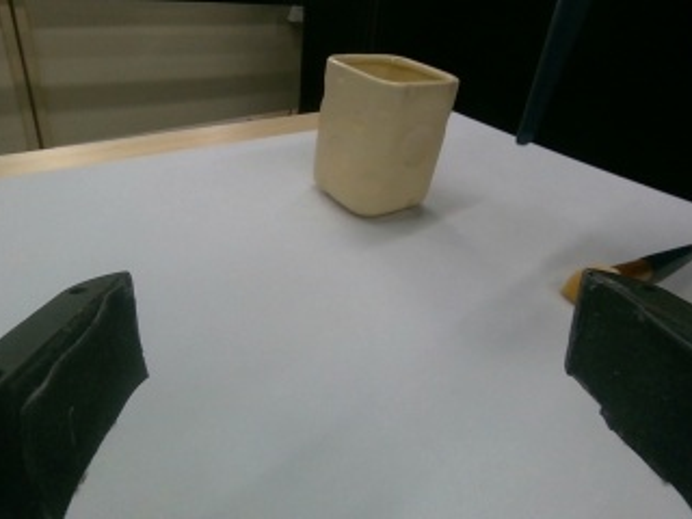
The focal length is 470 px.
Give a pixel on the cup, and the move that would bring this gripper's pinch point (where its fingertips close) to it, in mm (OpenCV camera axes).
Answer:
[383,135], offset (26, -96, 224)

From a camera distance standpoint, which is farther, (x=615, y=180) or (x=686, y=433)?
(x=615, y=180)

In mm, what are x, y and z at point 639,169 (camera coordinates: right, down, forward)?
(513, -158, 867)

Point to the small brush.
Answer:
(643,264)

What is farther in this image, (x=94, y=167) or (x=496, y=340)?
(x=94, y=167)

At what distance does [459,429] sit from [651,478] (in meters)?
0.087

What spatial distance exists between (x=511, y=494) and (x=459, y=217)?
0.251m

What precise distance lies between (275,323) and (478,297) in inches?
5.50

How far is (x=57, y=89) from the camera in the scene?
1.270 metres

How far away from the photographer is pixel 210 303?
0.881 feet

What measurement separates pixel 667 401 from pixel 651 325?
0.012 meters

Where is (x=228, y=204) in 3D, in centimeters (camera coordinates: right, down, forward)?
(-9.4, -4.4, 36.5)

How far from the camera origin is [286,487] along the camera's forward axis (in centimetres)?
18.8

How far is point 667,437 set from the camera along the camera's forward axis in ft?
0.250

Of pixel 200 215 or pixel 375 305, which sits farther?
pixel 200 215

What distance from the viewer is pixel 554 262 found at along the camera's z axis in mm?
374

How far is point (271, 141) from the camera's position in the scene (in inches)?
19.27

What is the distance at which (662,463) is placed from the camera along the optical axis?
0.254ft

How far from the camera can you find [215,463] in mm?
189
